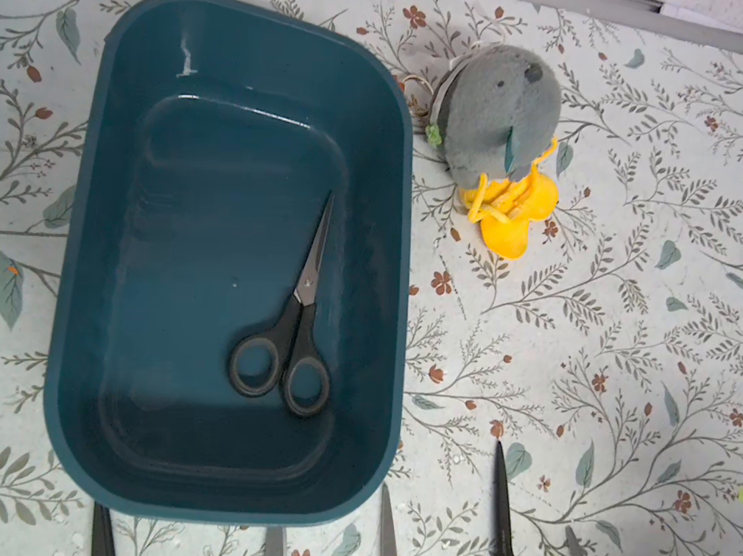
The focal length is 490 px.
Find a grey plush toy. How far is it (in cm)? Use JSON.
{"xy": [495, 105], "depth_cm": 29.3}
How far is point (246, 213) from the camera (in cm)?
30.3
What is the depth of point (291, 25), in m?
0.277
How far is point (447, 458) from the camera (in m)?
0.314
